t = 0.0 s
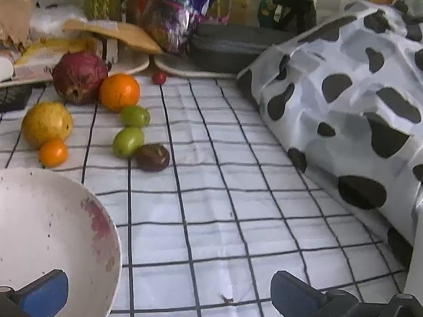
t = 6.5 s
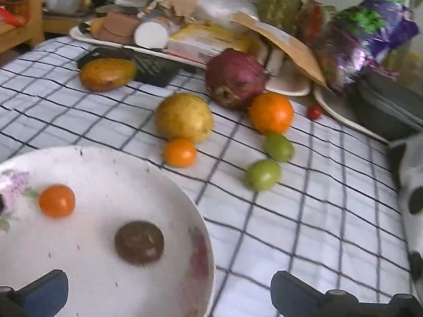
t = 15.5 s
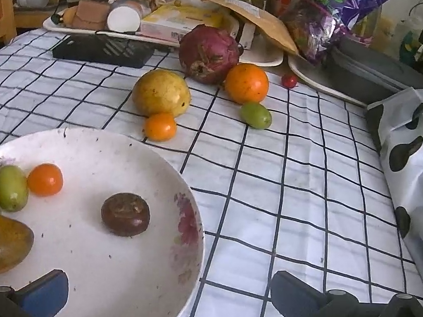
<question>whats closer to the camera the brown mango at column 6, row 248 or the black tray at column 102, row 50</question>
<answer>brown mango</answer>
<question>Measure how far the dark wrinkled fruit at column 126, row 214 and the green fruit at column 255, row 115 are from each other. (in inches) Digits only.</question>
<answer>7.6</answer>
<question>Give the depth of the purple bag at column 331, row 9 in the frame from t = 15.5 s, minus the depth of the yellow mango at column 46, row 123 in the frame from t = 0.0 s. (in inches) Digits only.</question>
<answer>2.6</answer>
